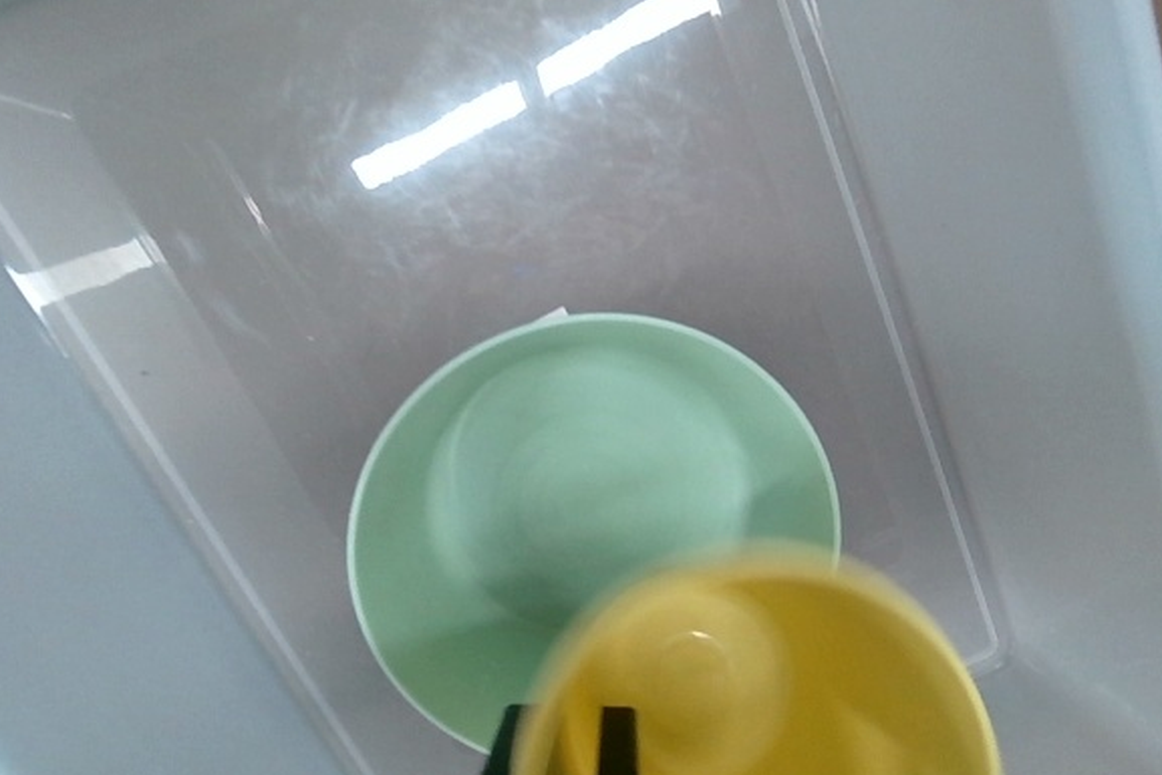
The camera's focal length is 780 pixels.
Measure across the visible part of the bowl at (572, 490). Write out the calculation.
True span: about 12.3 cm
Edge pixels: (360, 617), (774, 381)
Span in the image = sqrt((774 - 360)^2 + (617 - 381)^2) = 477 px
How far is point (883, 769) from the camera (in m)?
0.17
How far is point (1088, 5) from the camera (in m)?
0.21
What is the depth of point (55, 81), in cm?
19.1
